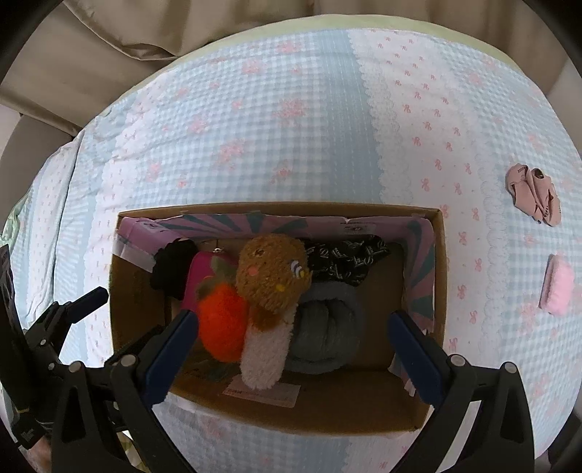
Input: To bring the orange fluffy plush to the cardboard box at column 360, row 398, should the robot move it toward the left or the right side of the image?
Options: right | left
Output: right
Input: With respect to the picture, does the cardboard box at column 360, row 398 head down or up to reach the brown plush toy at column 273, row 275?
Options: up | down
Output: up
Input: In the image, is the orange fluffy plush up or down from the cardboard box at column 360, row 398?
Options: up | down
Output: up
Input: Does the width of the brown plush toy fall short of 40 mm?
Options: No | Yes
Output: No
